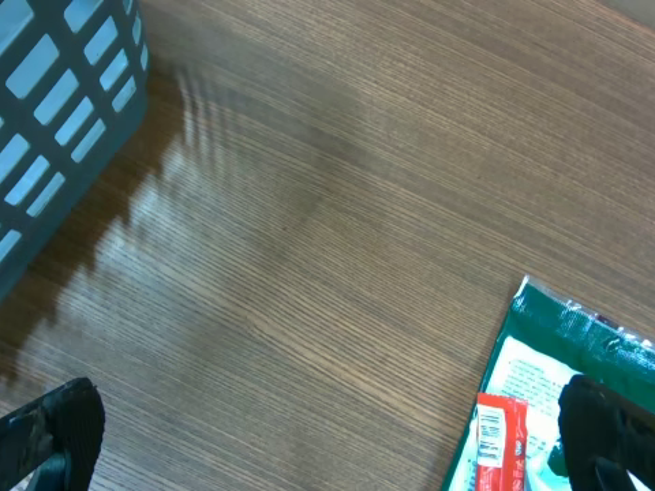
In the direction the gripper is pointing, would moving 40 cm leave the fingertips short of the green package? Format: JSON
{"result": false}
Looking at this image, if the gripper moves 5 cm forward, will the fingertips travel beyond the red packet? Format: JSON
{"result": false}
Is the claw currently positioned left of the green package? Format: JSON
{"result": true}
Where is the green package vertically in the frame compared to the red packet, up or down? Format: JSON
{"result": "up"}
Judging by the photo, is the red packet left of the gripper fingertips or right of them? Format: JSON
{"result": "right"}
